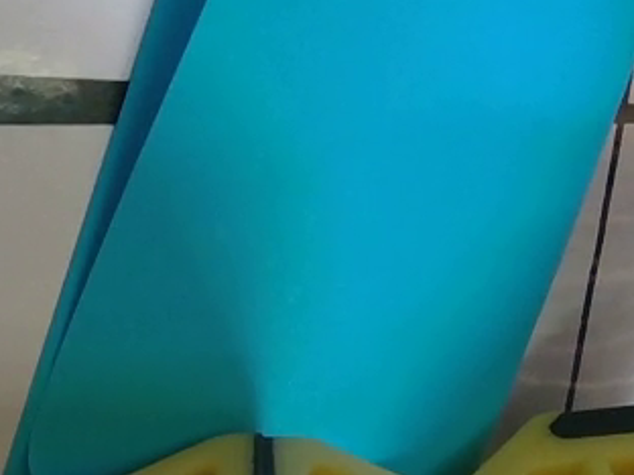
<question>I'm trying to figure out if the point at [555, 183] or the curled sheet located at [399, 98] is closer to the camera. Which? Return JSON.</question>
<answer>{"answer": "curled sheet located at [399, 98]"}</answer>
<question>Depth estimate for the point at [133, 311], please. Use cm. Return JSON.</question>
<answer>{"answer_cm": 7.8}</answer>
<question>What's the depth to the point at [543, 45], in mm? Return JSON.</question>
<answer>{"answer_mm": 120}</answer>
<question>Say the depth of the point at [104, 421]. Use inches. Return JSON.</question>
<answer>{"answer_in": 3.1}</answer>
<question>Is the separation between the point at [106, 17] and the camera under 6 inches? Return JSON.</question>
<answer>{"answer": true}</answer>
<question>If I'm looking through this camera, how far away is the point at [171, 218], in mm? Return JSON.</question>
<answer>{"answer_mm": 78}</answer>
